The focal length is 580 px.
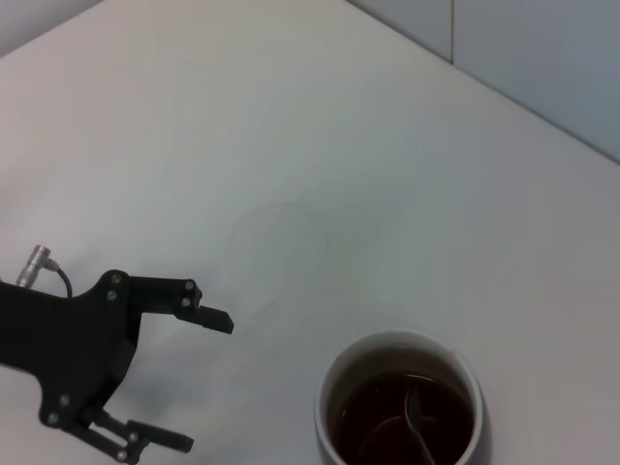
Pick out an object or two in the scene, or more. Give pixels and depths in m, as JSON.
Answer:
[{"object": "liquid", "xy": [419, 424], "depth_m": 0.346}]

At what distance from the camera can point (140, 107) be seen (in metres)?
0.574

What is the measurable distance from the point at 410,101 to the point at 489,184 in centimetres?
11.4

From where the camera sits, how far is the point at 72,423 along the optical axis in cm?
29.4

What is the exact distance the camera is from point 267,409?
37.8 cm

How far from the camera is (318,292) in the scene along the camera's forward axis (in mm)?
421

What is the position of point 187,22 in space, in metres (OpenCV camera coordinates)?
(-0.140, -0.229, 0.642)

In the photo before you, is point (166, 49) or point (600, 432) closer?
point (600, 432)

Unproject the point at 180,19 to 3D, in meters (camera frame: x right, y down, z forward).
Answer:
(-0.148, -0.234, 0.647)

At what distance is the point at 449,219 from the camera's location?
0.437 m

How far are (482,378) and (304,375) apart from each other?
11.3 centimetres

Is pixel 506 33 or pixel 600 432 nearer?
pixel 600 432

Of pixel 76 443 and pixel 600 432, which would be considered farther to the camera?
pixel 76 443

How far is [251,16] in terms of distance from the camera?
0.627 metres

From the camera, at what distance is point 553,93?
1.486 ft

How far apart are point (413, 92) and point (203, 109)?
19.5cm

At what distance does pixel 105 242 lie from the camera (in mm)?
483

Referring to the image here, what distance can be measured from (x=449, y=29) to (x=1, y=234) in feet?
1.387
